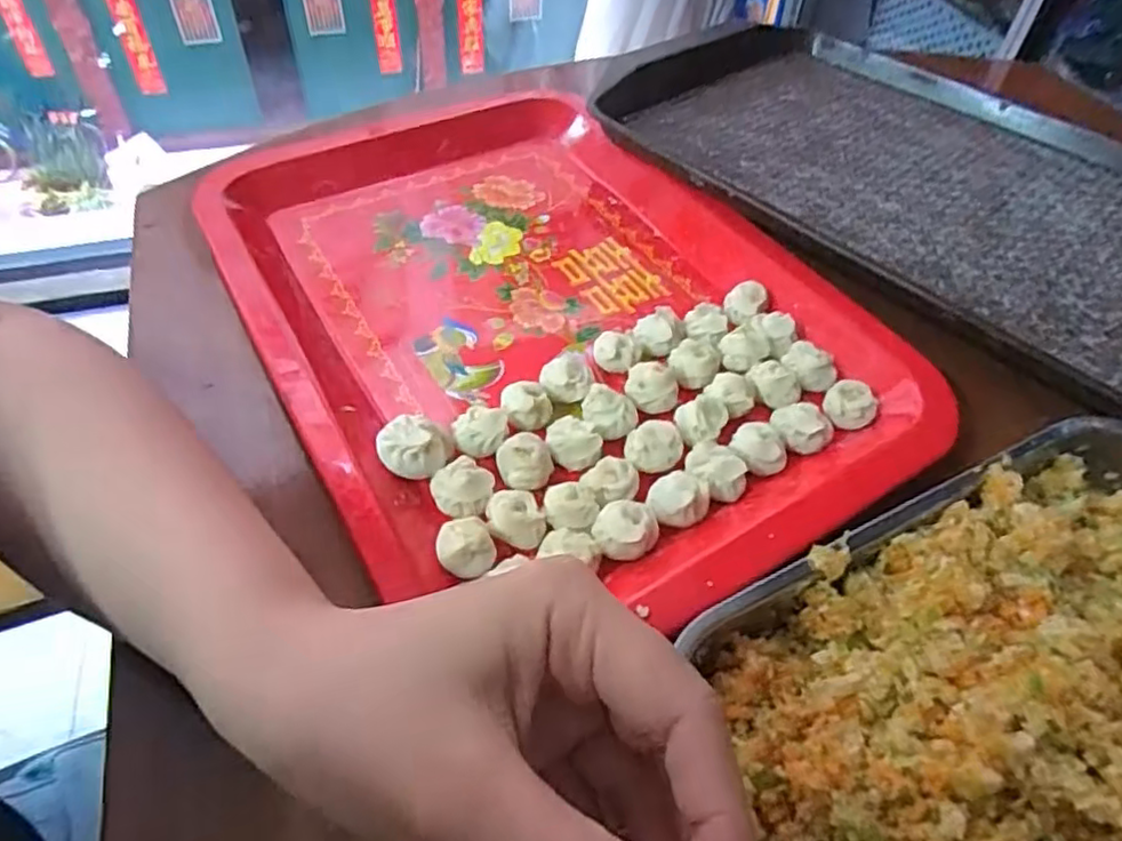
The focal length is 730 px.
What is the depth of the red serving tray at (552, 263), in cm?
39.2
